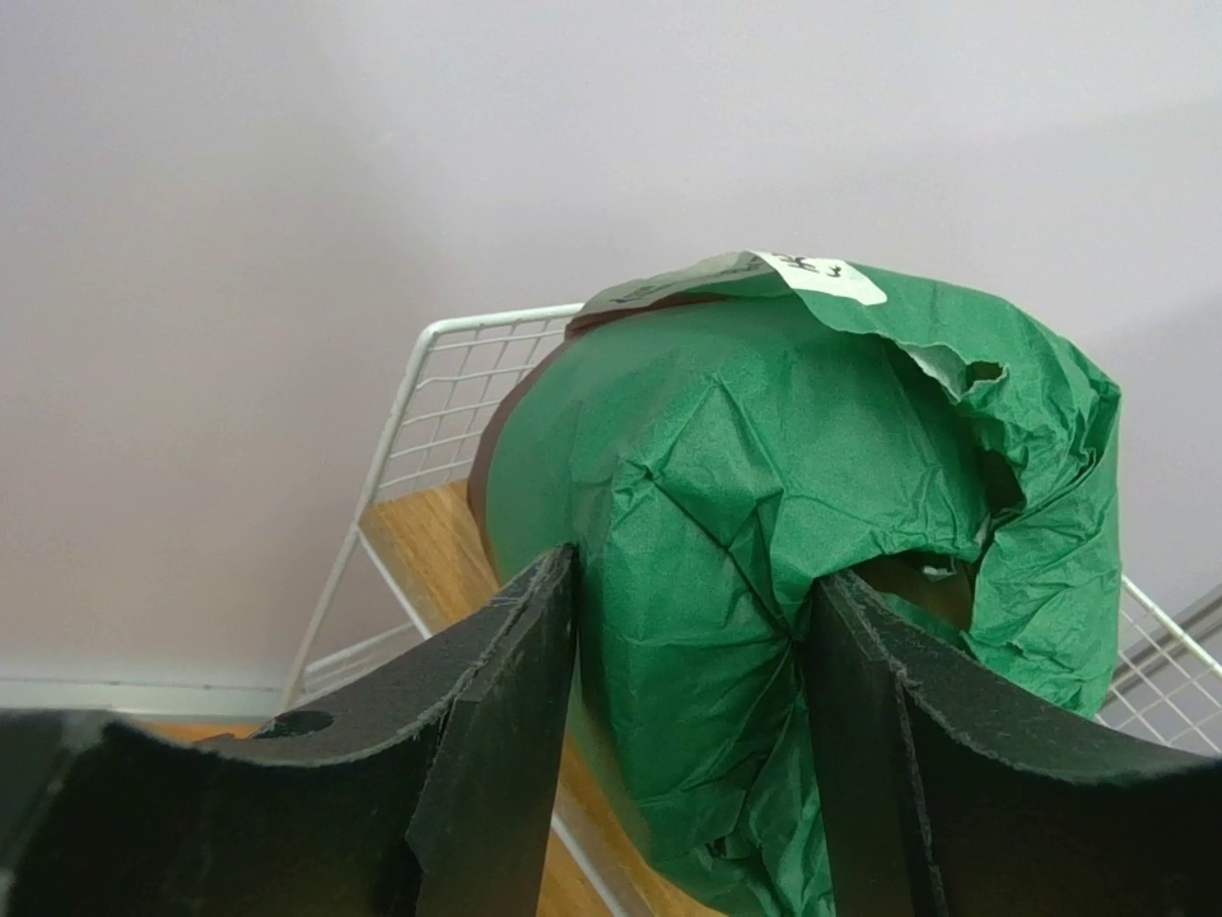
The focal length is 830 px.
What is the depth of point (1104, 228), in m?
0.474
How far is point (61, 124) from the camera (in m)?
0.319
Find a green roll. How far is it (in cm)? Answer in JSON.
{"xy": [766, 459], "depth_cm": 13.0}
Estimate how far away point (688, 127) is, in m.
0.379
